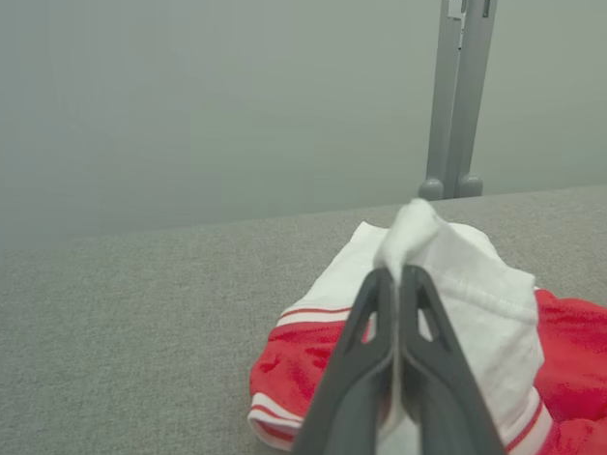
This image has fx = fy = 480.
depth to the point at (365,14):
22.8in.
the point at (29,391)-the point at (265,114) closer to camera:
The point at (29,391).
depth order the point at (33,140) vs the point at (118,414) - farther:
The point at (33,140).
